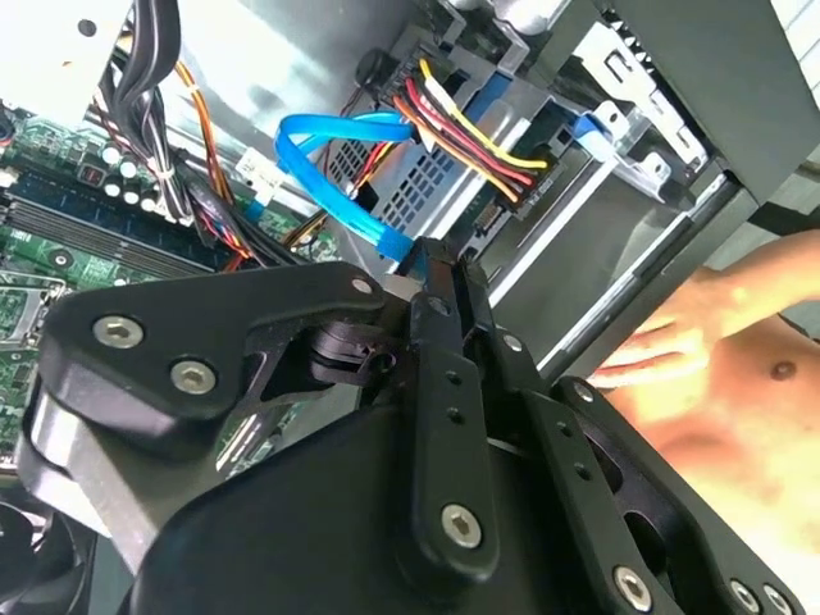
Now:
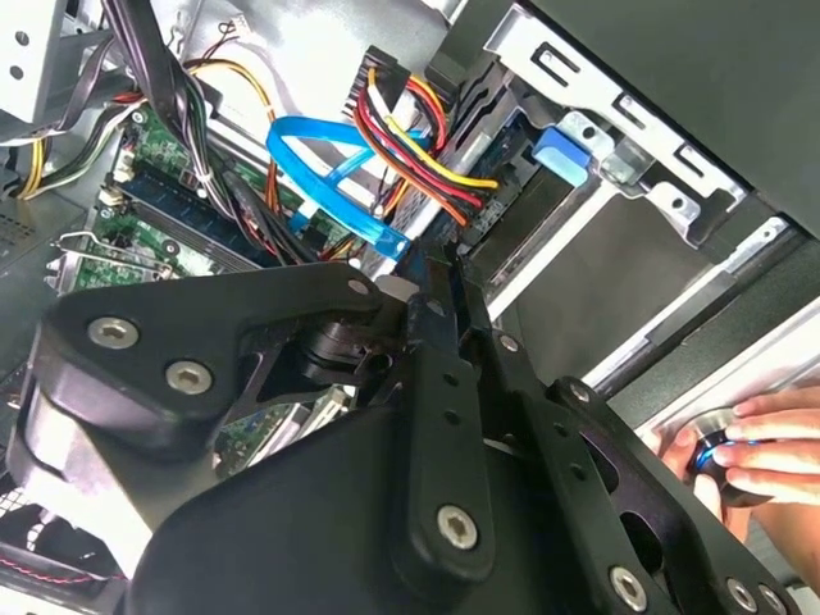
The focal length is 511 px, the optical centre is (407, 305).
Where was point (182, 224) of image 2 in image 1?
[97, 228]
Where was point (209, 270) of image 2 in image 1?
[115, 279]
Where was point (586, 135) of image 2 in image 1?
[611, 119]
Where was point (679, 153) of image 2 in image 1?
[679, 131]
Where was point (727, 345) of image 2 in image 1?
[686, 270]
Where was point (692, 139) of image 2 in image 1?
[689, 121]
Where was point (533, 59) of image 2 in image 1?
[605, 62]
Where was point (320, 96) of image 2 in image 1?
[240, 73]
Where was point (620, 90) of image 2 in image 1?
[654, 84]
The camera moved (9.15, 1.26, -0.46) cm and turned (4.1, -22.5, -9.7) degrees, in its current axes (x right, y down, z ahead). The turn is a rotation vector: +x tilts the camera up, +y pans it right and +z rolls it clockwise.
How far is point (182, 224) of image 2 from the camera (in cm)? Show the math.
Match in image 1: (97, 228)
Lens distortion: small
With the camera's turn undone = (97, 228) rotated by (-4.1, 22.5, 9.7) degrees = (341, 245)
Shift in x = 341 − 182 = 159 px
Pixels from centre = 341 − 407 = -66 px
Depth = (focal length × move right − pixels from centre × move ahead) / shift = (511 × 9.15 − (-66) × (-0.46)) / 159 = (4675.65 − 30.36) / 159 = 4645.29 / 159 = 29.2 cm
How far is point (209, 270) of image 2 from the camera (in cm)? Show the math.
Match in image 1: (115, 279)
Lens distortion: small
With the camera's turn undone = (115, 279) rotated by (-4.1, 22.5, 9.7) degrees = (346, 290)
Shift in x = 346 − 209 = 137 px
Pixels from centre = 346 − 407 = -61 px
Depth = (focal length × move right − pixels from centre × move ahead) / shift = (511 × 9.15 − (-61) × (-0.46)) / 137 = (4675.65 − 28.06) / 137 = 4647.59 / 137 = 33.9 cm
